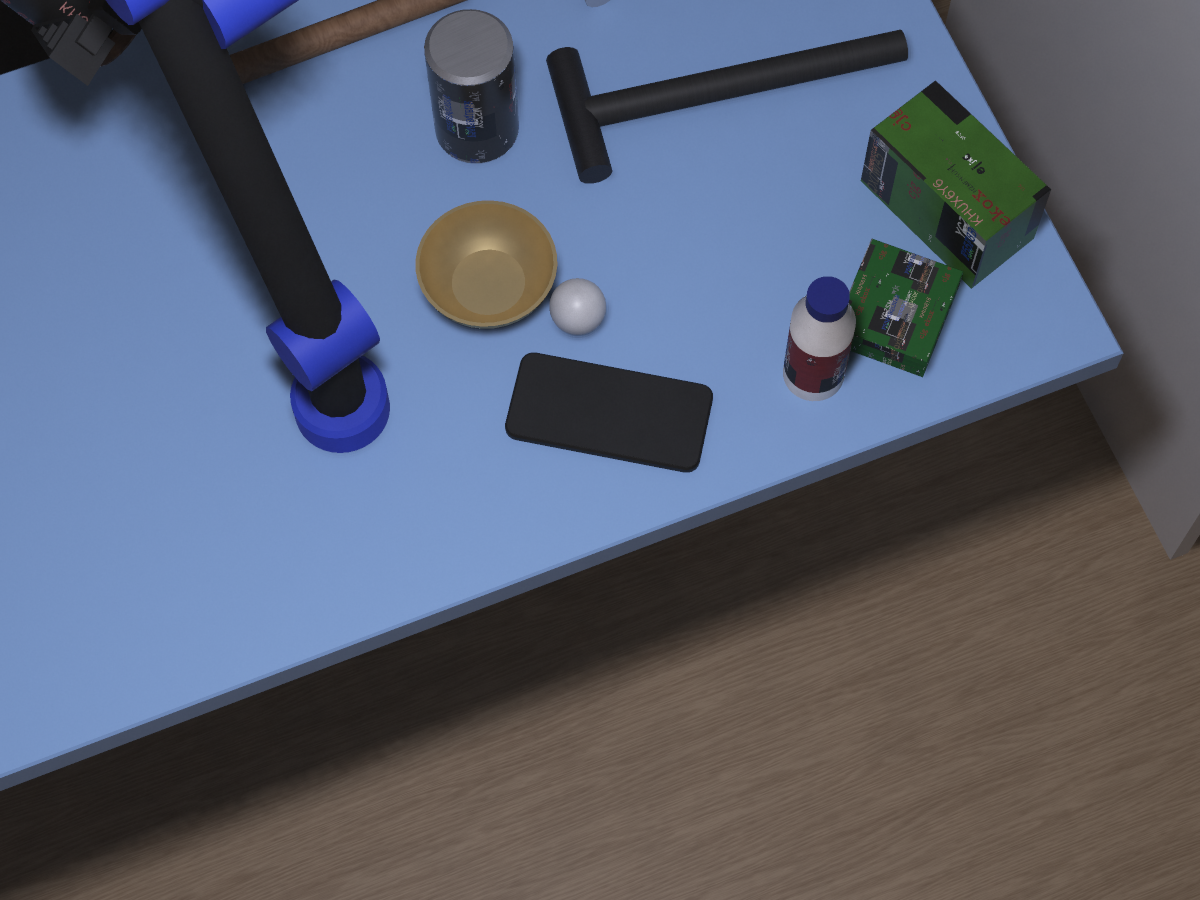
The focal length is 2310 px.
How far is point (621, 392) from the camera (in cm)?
171.8
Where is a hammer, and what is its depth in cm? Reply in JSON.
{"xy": [696, 89], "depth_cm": 180.3}
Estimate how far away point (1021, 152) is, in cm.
231.4
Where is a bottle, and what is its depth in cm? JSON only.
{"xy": [819, 340], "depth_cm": 163.6}
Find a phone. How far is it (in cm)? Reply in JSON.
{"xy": [609, 412], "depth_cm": 171.2}
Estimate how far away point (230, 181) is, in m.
1.454
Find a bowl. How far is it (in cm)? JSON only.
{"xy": [486, 264], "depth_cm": 176.6}
